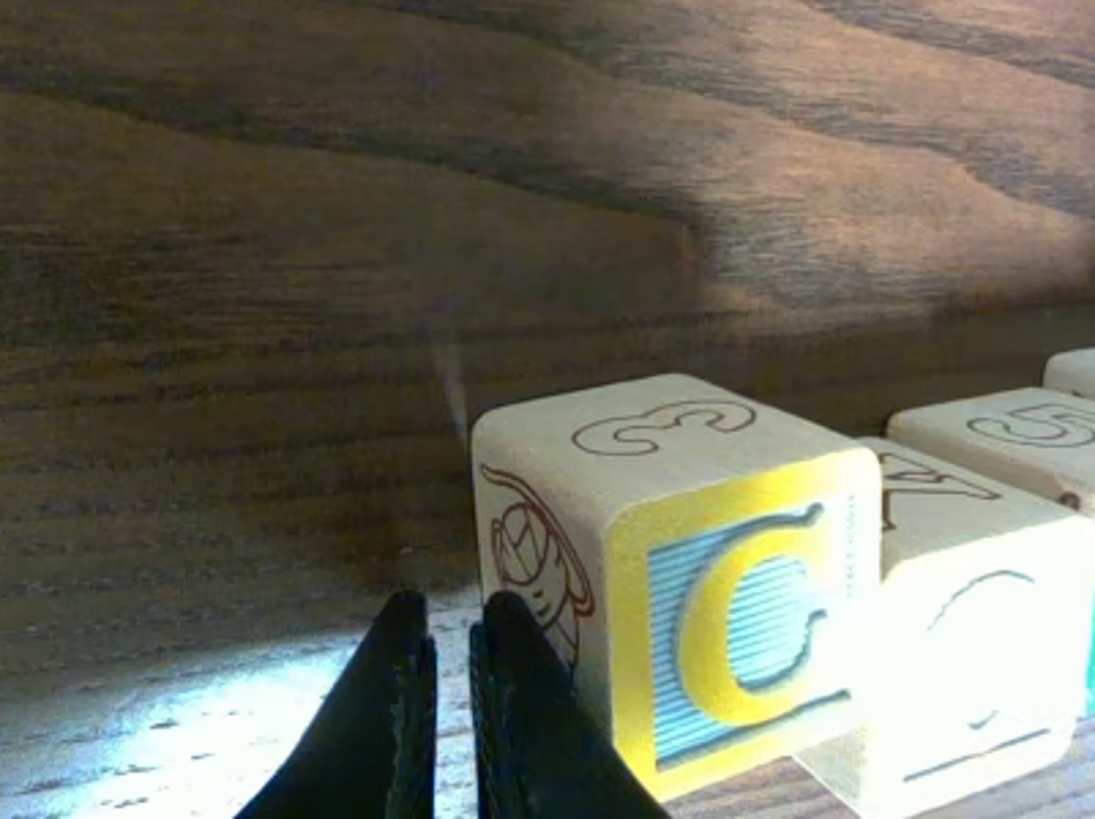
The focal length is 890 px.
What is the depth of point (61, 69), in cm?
8.1
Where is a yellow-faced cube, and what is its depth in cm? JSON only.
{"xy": [675, 506], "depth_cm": 7.6}
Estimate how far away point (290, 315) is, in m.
0.092
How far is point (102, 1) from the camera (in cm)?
8.1
